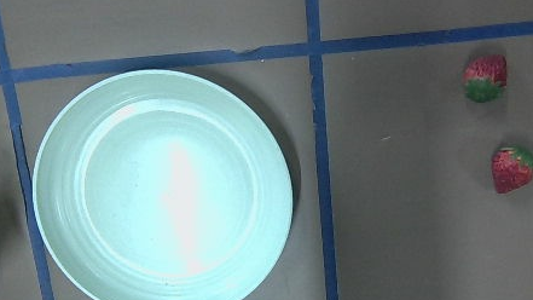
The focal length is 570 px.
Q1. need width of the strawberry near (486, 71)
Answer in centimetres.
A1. I'd say 3.0 cm.

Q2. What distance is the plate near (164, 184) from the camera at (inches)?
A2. Somewhere near 17.5 in.

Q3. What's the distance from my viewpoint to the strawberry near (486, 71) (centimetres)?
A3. The depth is 40.2 cm.

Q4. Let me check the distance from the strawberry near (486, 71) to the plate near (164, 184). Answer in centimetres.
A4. My estimate is 25.5 cm.

